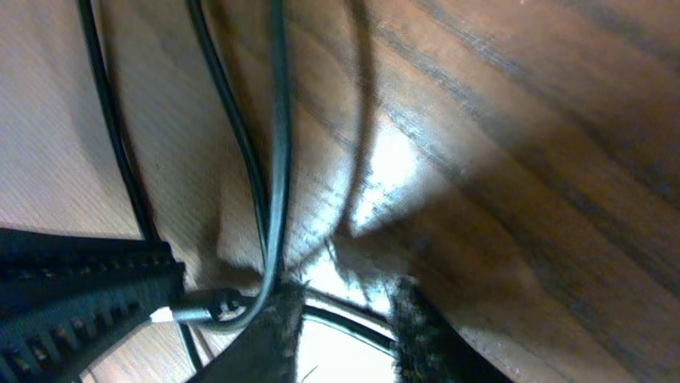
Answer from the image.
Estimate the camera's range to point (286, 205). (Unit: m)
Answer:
0.106 m
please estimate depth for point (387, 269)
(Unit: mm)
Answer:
96 mm
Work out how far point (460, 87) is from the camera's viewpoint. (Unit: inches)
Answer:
3.0 in
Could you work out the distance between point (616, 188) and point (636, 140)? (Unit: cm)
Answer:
1.0 cm
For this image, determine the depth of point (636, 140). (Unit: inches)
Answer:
2.5 in
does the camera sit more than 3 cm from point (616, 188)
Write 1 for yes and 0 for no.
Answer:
1
